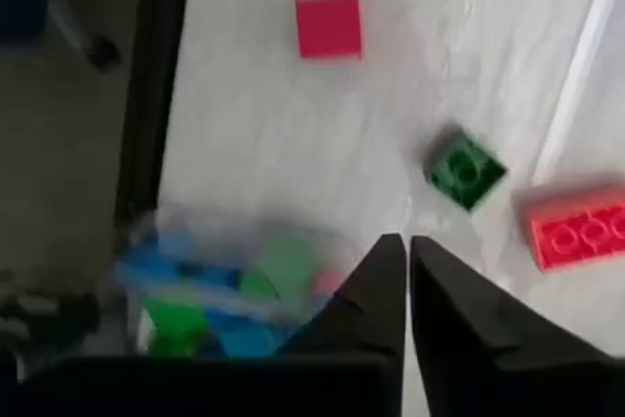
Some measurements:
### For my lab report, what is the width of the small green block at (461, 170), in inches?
~1.6 in.

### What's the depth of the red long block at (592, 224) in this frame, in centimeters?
~25.4 cm.

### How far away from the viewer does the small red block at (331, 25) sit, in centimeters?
~23.0 cm.

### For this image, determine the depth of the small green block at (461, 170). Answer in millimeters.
~254 mm.

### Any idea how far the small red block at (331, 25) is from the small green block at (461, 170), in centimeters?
~10.1 cm.

